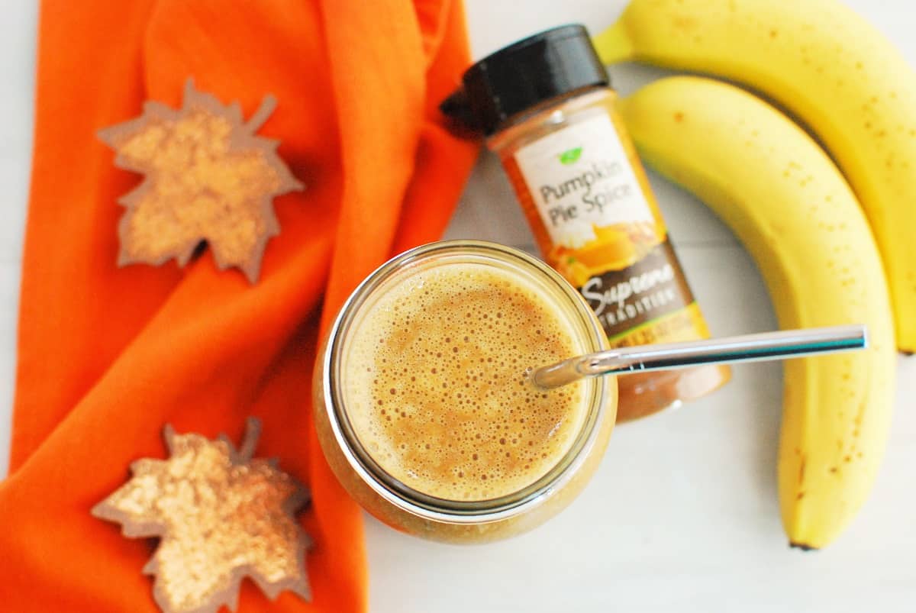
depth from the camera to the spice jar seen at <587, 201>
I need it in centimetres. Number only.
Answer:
29.9
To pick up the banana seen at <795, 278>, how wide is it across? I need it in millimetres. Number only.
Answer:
32
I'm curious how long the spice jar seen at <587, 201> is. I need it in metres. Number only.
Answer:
0.110
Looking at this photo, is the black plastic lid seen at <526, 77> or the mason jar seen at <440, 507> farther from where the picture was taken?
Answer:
black plastic lid
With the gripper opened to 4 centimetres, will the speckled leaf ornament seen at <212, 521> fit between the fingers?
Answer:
no
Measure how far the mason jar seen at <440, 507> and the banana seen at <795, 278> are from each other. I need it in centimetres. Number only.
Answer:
13.0
